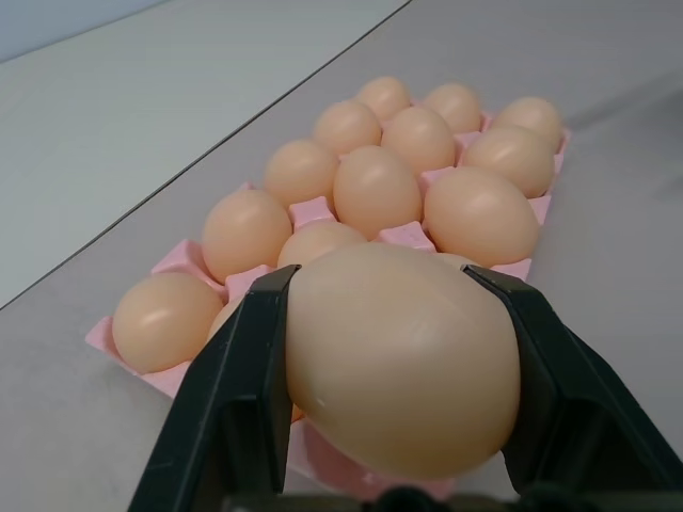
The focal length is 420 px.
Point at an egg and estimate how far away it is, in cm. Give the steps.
Position in the image: (164, 315)
Edge pixels: (124, 361), (203, 282)
Size in the image = √((203 − 124)² + (361 − 282)²) = 112 px
True size ≈ 3.7 cm
Distance = focal length × true size ÷ size in the image = 420 × 3.7 ÷ 112 = 13.9 cm
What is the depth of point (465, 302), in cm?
7.2
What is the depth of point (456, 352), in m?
0.066
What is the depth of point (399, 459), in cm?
6.8
